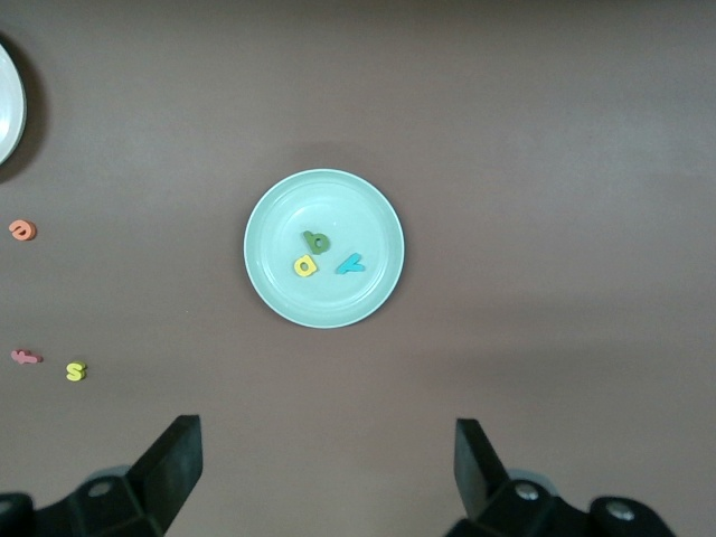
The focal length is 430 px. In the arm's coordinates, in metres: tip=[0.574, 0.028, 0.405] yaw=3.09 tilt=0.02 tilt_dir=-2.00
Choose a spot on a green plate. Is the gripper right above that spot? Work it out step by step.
Green plate: pixel (280, 224)
Where the gripper would land: (347, 286)
Offset right in the image ≈ -0.083 m
Offset up in the image ≈ 0.082 m
Image right, in the arm's axes = (cos(yaw), sin(yaw)) = (cos(3.09), sin(3.09)) = (-0.999, 0.052)
Image up, in the arm's axes = (-sin(yaw), cos(yaw)) = (-0.052, -0.999)
Move = offset right × image right + offset up × image up = -0.083 × (-0.999, 0.052) + 0.082 × (-0.052, -0.999) = (0.079, -0.086) m
Target = tip + move = (0.574, 0.028) + (0.079, -0.086) = (0.653, -0.058) m
Length of the move = √(0.079² + (-0.086)²) = 0.117 m
Lined up (within 0.02 m)? 0.117 ≥ 0.02, so no
